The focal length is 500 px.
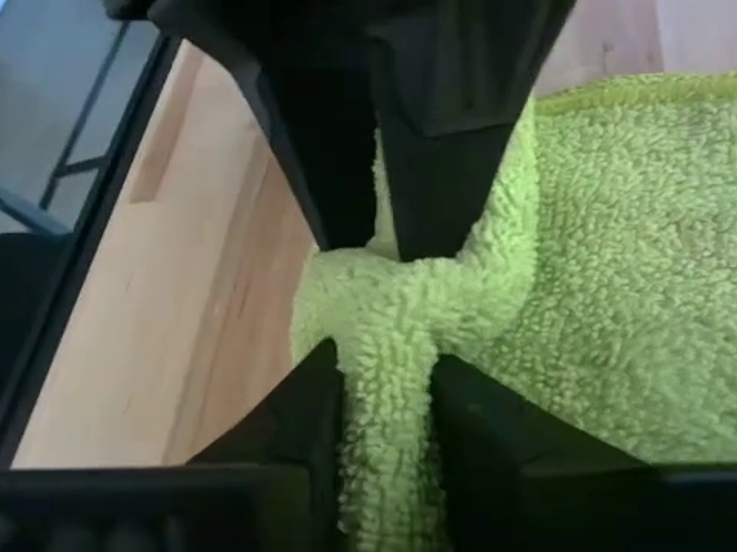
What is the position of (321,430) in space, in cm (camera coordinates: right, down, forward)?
(-0.7, 2.1, 6.8)

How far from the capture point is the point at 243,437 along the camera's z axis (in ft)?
0.21

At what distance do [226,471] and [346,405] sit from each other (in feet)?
0.17

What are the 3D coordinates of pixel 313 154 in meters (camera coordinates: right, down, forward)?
(-0.013, -0.029, 0.116)

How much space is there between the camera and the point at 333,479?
0.263ft

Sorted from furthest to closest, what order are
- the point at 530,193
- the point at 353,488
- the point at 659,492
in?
the point at 530,193, the point at 353,488, the point at 659,492

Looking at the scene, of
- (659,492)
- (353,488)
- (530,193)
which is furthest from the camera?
(530,193)

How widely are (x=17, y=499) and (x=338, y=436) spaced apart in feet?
0.18

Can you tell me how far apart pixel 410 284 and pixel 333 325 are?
1.7 centimetres

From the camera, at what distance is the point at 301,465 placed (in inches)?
2.27

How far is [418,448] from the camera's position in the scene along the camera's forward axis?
0.08 metres

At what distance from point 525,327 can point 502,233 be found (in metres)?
0.02

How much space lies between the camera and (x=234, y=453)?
59mm

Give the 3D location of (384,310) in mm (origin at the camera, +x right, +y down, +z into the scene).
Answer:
(3, 7, 97)

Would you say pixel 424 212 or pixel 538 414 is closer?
pixel 538 414

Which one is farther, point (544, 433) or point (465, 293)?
point (465, 293)

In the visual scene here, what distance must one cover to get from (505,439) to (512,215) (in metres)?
0.06

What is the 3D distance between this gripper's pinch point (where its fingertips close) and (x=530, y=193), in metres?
0.05

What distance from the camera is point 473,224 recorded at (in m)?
0.11

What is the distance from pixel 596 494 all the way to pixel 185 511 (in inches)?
1.39

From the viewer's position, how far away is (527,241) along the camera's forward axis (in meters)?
0.11

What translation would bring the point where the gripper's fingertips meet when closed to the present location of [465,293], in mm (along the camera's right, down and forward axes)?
(15, -15, -8)

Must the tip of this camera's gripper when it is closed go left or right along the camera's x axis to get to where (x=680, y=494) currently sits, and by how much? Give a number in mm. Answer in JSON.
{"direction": "right", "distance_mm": 18}

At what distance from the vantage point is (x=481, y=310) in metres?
0.10

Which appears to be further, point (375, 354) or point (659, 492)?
point (375, 354)

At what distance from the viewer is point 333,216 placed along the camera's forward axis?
0.12 metres
